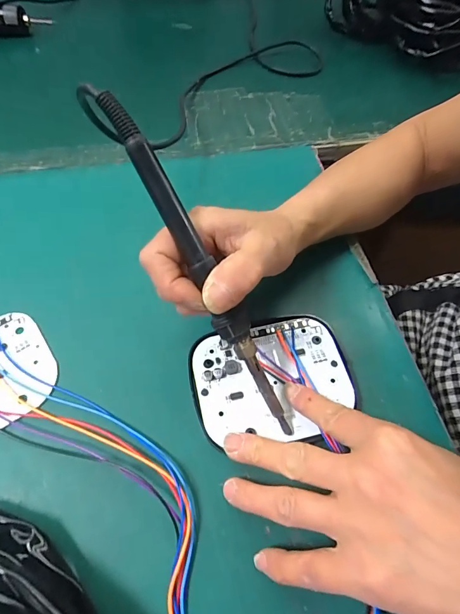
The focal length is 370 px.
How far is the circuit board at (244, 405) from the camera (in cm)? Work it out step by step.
Edge pixels: (194, 403), (348, 369)
Real size parallel to the image plane ≈ 10.9 cm
Size in pixels = √((348 − 194)² + (403 − 369)²) = 158 px
Distance from the camera = focal length × real size / size in pixels = 370 × 10.9 / 158 = 25.5 cm
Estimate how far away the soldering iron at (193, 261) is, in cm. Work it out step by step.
Edge pixels: (108, 92), (288, 435)
Real size parallel to the image plane ≈ 22.0 cm
Size in pixels = √((288 − 108)² + (435 − 92)²) = 387 px
Distance from the camera = focal length × real size / size in pixels = 370 × 22.0 / 387 = 21.0 cm
